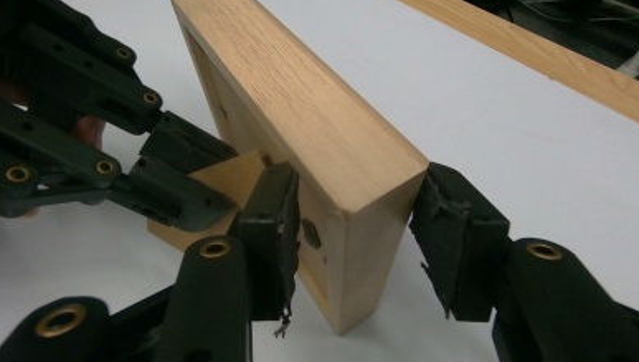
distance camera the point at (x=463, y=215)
approximately 7.4 centimetres
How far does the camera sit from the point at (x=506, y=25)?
approximately 39.4 centimetres
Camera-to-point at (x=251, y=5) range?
approximately 13.4 centimetres
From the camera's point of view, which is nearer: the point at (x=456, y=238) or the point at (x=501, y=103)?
the point at (x=456, y=238)
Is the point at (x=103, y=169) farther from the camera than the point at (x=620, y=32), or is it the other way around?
the point at (x=620, y=32)
